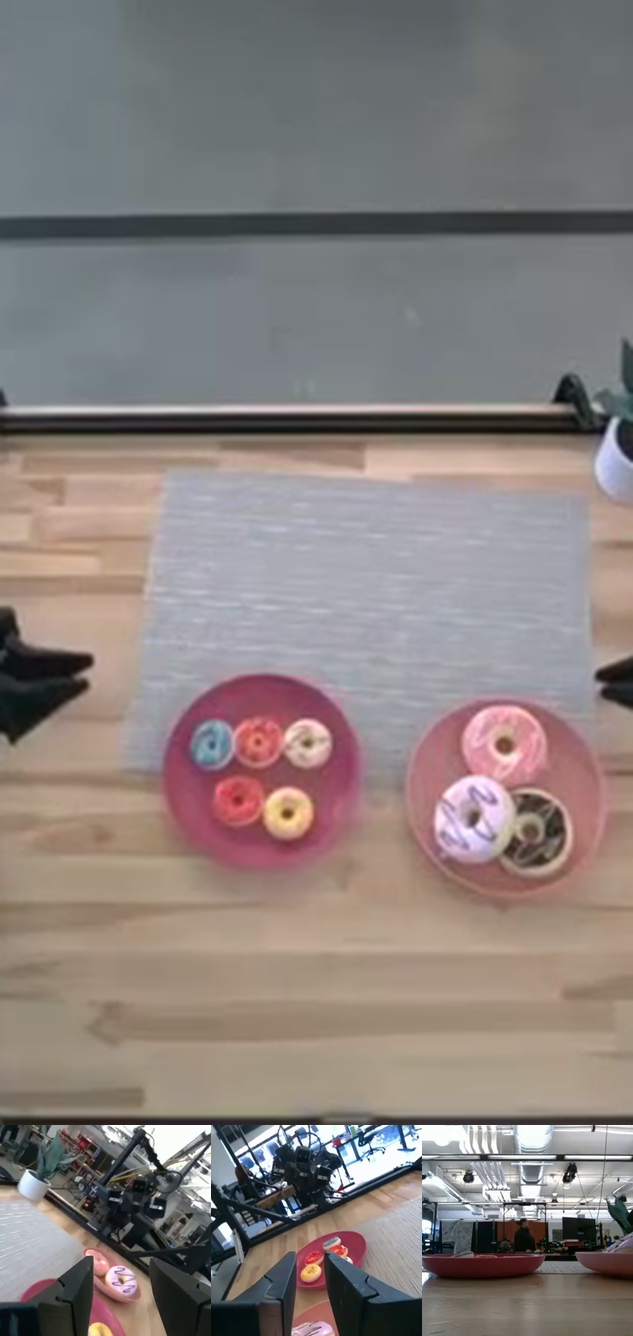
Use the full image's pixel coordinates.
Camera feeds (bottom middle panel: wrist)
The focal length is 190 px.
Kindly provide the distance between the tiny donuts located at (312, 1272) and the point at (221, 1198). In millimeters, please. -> roughly 523mm
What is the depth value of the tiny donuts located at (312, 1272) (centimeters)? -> roughly 42.5cm
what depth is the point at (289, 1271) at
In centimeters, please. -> roughly 7.9cm
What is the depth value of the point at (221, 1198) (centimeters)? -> roughly 72.3cm
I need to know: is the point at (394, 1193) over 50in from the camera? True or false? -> false
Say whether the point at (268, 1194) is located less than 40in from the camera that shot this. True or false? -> false
